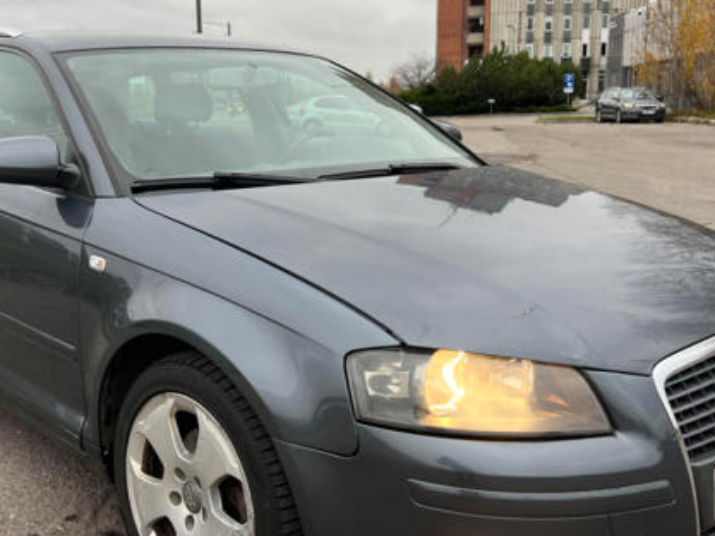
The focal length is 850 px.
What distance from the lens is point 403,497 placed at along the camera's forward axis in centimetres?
169

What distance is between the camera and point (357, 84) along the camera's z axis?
12.0 feet

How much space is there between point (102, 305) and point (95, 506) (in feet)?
2.88

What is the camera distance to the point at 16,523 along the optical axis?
2.66m

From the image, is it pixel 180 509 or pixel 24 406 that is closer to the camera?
pixel 180 509

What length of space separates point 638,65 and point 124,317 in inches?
1581

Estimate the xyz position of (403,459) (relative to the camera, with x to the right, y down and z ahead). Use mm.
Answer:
(89, 377, 1684)

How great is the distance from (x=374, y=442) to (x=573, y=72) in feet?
202

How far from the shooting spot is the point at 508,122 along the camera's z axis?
3668cm

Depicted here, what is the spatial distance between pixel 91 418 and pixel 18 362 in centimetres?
47

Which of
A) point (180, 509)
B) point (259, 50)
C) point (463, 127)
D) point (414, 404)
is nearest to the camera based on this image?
point (414, 404)

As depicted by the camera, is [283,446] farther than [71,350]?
No

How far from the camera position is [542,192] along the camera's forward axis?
2864mm

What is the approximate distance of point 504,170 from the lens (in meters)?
3.26

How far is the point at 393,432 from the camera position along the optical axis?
170 centimetres

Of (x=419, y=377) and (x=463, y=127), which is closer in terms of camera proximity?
(x=419, y=377)

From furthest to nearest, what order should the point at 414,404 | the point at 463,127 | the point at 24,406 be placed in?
the point at 463,127 > the point at 24,406 > the point at 414,404

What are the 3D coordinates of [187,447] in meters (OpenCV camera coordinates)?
(-0.42, 0.45, 2.09)

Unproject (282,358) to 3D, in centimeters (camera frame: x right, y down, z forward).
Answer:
(-16, 19, 182)

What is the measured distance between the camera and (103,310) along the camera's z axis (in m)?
2.25

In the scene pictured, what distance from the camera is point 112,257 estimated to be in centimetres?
225

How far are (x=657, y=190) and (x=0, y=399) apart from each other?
9.26 metres

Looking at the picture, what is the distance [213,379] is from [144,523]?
0.56m
